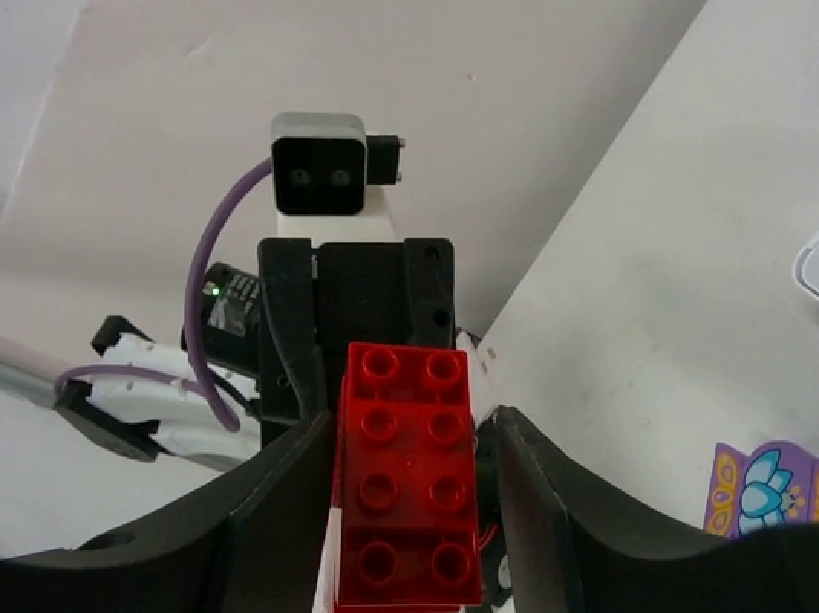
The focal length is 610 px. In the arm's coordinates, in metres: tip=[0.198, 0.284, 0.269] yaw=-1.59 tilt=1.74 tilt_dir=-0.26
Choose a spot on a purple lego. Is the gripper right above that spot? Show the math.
Purple lego: at (775, 486)
Spot straight below the gripper: right of the picture
Error right in the picture ≈ -0.008 m
Error up in the picture ≈ 0.095 m
Picture right, in the arm's axes = (cos(yaw), sin(yaw)) = (cos(-1.59), sin(-1.59)) = (-0.019, -1.000)
Picture up, in the arm's axes = (-sin(yaw), cos(yaw)) = (1.000, -0.019)
Move = error right * picture right + error up * picture up = -0.008 * (-0.019, -1.000) + 0.095 * (1.000, -0.019) = (0.095, 0.006) m
New position = tip + move = (0.198, 0.284) + (0.095, 0.006) = (0.293, 0.290) m
Length of the move = sqrt(0.095^2 + 0.006^2) = 0.095 m
Lined up (within 0.02 m)? 0.095 >= 0.02, so no
